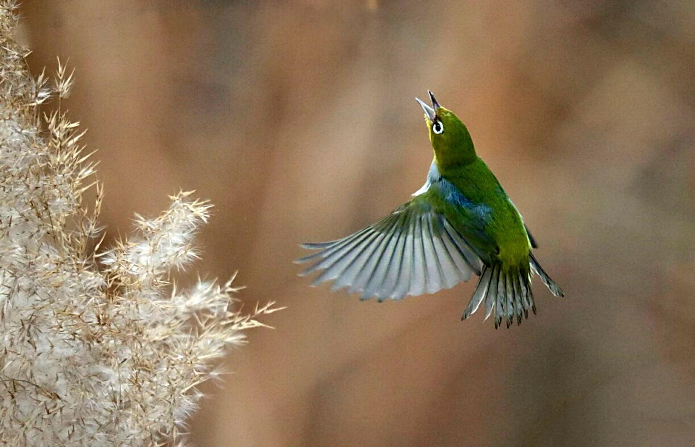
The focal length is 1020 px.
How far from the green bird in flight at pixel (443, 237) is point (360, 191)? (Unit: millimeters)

Straight line: 119 millimeters.

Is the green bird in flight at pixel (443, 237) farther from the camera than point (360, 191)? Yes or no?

no

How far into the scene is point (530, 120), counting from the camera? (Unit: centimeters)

It's roughly 53.1 centimeters from the lens.

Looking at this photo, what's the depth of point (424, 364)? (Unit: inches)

It's roughly 21.0 inches from the lens.

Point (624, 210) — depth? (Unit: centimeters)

53.6 centimeters, roughly.

